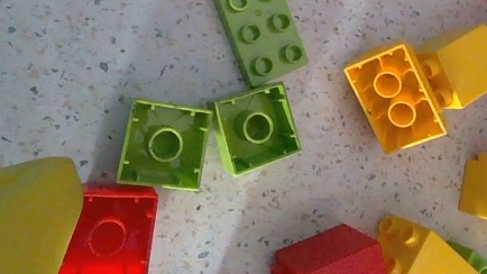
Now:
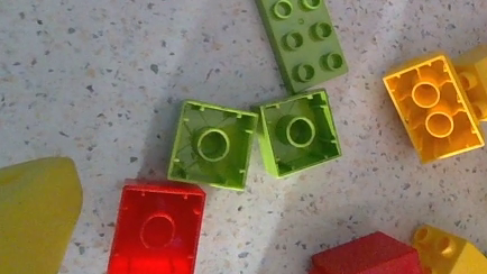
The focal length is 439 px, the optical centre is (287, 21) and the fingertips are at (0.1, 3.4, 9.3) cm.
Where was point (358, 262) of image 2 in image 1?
[321, 256]
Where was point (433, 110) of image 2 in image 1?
[396, 100]
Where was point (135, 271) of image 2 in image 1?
out of view
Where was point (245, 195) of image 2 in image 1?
[203, 194]
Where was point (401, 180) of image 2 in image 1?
[365, 171]
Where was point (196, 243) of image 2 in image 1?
[149, 247]
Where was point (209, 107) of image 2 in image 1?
[160, 105]
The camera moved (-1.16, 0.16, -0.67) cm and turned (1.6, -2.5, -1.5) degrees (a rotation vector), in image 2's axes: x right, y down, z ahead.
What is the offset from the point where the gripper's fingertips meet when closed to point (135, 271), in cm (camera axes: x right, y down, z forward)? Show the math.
Match in image 1: out of view, so can't triangulate
Estimated depth ≈ 15.9 cm
Right of the camera ≈ -5.6 cm
Down from the camera ≈ 9.2 cm
From the fingertips = (right, down, depth) - fingertips = (-5.6, 9.2, 15.9) - (0.1, 3.4, 9.3) = (-5.7, 5.8, 6.6) cm
Between the fingers? no
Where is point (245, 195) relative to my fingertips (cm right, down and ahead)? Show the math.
Match in image 1: (203, 194)
Lens distortion: small
With the camera's turn undone = (203, 194) rotated by (-1.6, 2.5, 1.5) degrees = (217, 205)
Shift in x = 217 - 245 = -28 px
Pixels from centre = 217 - 287 = -70 px
Depth = (focal length × move right - pixels from centre × move ahead) / shift = (439 × (-1.16) - (-70) × (-0.67)) / (-28) = (-509.24 - 46.9) / (-28) = -556.14 / (-28) = 19.9 cm
Right of the camera = (x - centre x) × depth / focal length = (245 - 287) × 19.9 / 439 = -1.9 cm
Down from the camera = (y - centre y) × depth / focal length = (195 - 21) × 19.9 / 439 = 7.9 cm
From the fingertips = (right, down, depth) - fingertips = (-1.9, 7.9, 19.9) - (0.1, 3.4, 9.3) = (-2.0, 4.5, 10.6) cm
Between the fingers? no
